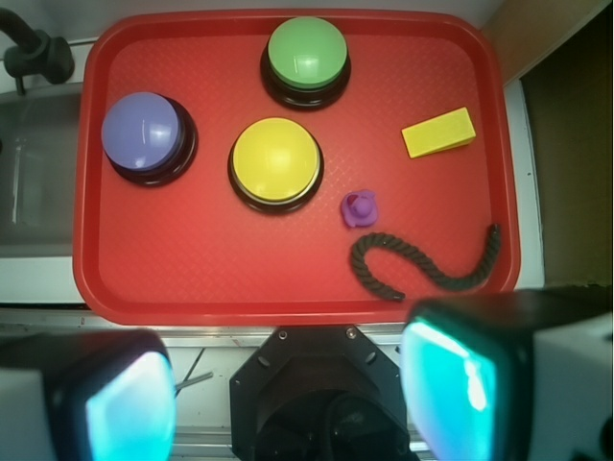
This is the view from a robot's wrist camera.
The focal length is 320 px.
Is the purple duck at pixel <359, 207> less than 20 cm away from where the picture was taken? nope
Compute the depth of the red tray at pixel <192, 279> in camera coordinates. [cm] 29.1
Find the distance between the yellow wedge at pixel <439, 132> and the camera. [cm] 29.4
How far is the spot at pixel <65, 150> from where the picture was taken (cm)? 30.2
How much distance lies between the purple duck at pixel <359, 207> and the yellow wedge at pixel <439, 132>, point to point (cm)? 11.1
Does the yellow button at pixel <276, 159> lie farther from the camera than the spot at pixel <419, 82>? nope
